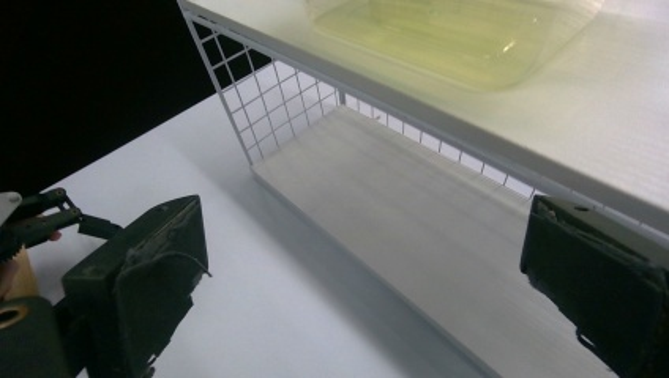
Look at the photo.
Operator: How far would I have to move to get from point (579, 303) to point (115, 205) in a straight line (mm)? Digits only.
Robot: 460
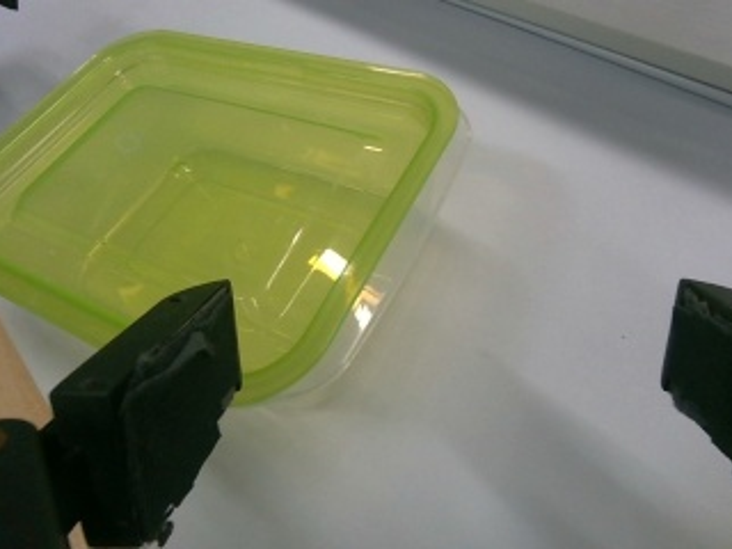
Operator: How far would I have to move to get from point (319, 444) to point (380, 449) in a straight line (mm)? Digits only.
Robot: 19
